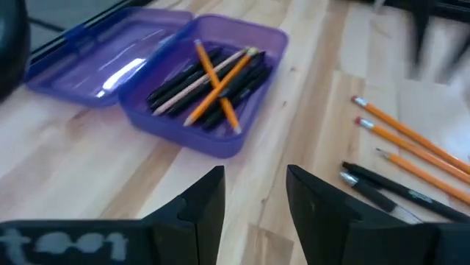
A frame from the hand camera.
### Which vertical direction, in this photo, should the gripper move to close the distance between itself and the black pen @ (x=376, y=179)?
A: down
B: up
A

### moving the black pen @ (x=376, y=179) right: does that increase its distance from the gripper?
A: Yes
B: No
A

### Is the orange pencil @ (x=452, y=160) at a distance of more than 0.1 metres from the gripper's fingertips, in a straight line?
A: No
B: Yes
B

